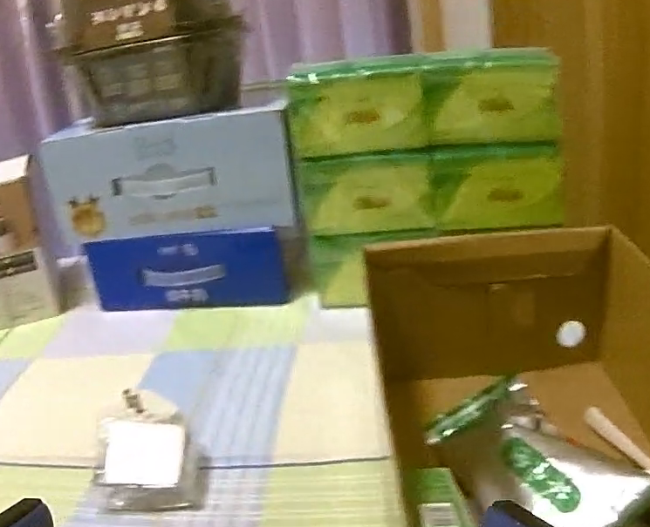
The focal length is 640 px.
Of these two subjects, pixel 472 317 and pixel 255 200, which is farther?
pixel 255 200

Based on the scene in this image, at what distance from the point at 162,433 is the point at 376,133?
12.71 inches

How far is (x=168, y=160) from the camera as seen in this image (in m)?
0.633

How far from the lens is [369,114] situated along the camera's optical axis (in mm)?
587

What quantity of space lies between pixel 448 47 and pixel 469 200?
0.498 metres

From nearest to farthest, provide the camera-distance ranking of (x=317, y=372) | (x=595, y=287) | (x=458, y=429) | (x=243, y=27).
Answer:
(x=458, y=429), (x=595, y=287), (x=317, y=372), (x=243, y=27)

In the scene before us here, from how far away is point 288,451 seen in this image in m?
0.469

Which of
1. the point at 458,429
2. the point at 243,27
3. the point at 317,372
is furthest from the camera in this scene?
the point at 243,27

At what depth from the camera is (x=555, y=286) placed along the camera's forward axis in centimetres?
49.3

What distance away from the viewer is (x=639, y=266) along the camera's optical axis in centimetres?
43.1

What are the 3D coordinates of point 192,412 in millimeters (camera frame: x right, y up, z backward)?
(-109, -122, -526)

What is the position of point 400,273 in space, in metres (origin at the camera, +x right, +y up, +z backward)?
(0.056, -0.007, -0.490)

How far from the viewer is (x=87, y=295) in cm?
75.0

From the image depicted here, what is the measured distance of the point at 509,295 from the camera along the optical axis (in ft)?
1.632

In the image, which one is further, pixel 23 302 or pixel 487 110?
pixel 23 302

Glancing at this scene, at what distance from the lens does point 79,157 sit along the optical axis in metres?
0.637

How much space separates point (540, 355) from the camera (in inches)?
20.46

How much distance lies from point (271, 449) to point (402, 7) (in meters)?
1.186

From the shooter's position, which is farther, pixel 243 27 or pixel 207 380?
pixel 243 27

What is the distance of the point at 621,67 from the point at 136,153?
1.921ft

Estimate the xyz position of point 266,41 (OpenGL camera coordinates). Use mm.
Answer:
(-126, 519, -1465)

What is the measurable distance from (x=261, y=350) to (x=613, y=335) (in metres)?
0.314

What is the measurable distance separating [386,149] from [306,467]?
29.5 cm
